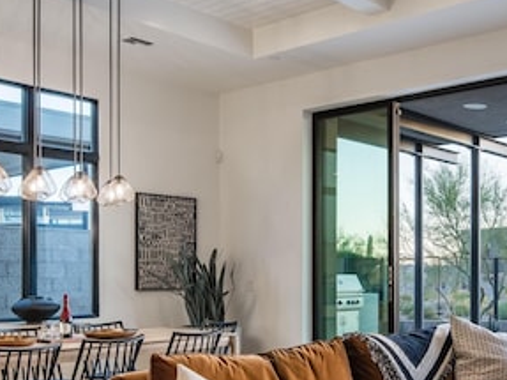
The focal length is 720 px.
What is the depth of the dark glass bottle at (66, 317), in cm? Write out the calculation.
Opposite edges: (63, 293), (67, 337)
Physical size ≈ 29.3 cm
Size in pixels = √((67 − 63)² + (337 − 293)²) = 44 px
Distance from the camera = focal length × physical size ÷ size in pixels = 720 × 29.3 ÷ 44 = 479.5 cm
